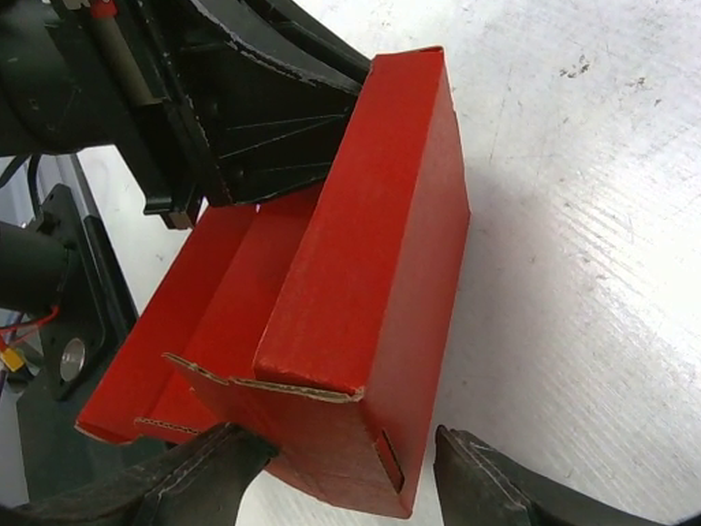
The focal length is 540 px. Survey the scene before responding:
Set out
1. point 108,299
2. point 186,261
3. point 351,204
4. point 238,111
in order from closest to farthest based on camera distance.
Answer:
point 351,204, point 238,111, point 186,261, point 108,299

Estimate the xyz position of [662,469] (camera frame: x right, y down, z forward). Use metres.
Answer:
(0.093, 0.062, 0.163)

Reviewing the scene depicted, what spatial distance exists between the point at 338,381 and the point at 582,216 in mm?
136

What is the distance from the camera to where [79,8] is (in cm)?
13.7

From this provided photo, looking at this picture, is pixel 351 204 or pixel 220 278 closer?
pixel 351 204

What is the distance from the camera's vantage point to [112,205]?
0.42 metres

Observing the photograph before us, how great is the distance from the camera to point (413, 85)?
16.1cm

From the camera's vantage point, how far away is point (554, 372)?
18.9cm

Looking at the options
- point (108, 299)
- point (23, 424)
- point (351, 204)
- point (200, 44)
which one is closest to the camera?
point (351, 204)

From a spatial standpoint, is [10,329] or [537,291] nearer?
[537,291]

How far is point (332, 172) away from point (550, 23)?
0.492ft

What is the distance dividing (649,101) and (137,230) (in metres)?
0.33

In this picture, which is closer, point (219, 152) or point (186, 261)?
point (219, 152)

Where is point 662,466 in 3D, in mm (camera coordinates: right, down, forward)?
(93, 61, 163)

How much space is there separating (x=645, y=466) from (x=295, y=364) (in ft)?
0.41

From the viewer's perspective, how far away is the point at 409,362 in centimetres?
13.8

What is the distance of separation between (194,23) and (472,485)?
139 mm

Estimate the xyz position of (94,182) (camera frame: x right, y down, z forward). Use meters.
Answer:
(-0.221, -0.070, 0.457)

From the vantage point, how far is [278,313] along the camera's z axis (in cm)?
11.6

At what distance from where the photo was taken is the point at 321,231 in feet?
0.42

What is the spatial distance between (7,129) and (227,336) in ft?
0.34

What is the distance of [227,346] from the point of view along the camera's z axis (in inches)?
7.50

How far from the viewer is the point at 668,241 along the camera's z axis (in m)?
0.18
